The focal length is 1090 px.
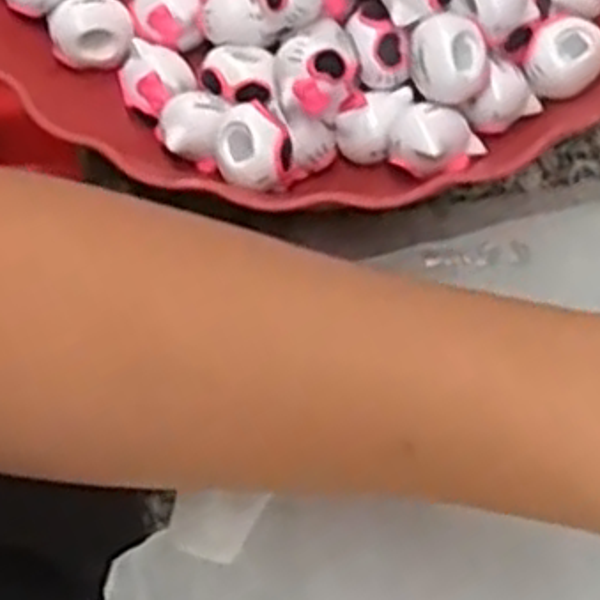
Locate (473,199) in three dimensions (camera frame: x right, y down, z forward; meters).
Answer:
(0.053, -0.031, 0.334)

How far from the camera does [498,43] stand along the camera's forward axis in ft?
1.04

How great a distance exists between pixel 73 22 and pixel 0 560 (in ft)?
0.64

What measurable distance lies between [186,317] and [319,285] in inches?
1.24

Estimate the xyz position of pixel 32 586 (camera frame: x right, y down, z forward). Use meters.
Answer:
(-0.094, 0.100, 0.396)

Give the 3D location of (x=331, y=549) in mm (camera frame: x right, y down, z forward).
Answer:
(9, 66, 299)

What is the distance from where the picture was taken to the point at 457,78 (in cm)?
30.6

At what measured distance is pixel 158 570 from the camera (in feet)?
1.00

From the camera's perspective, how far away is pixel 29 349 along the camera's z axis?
25.4cm

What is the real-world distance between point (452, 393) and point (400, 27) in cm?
13.0

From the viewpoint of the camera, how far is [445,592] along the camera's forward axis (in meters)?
0.29

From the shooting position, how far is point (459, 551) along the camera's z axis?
0.29 meters

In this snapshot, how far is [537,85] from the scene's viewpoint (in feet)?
1.05

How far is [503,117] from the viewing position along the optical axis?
320 mm

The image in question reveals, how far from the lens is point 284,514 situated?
30.3 centimetres
